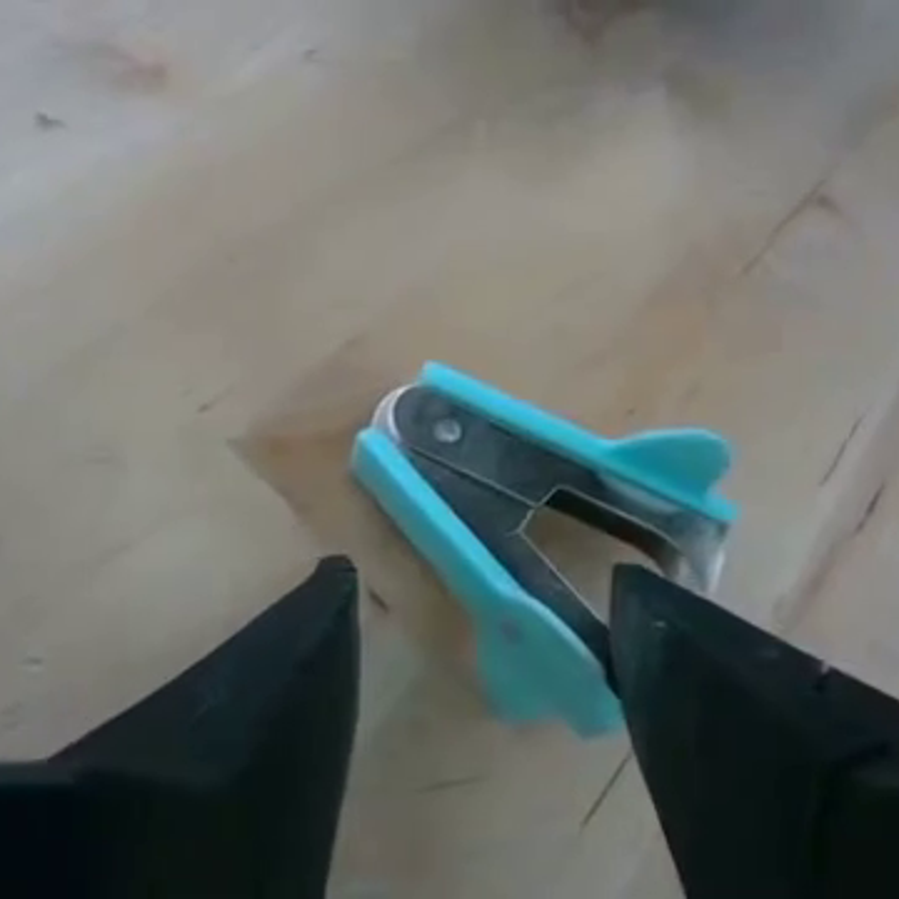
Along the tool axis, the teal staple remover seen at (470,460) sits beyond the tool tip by 1cm.
